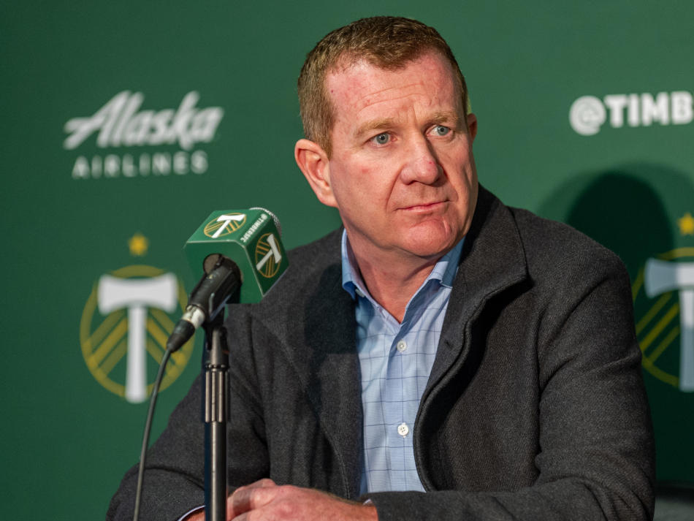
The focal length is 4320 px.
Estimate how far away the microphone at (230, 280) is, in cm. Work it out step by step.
Edge pixels: (275, 215), (166, 350)
True size across the view ≈ 15.9 cm
Apparent size = √((275 - 166)² + (350 - 215)²) = 174 px
Distance = focal length · true size / apparent size = 4320 · 15.9 / 174 = 394.8 cm
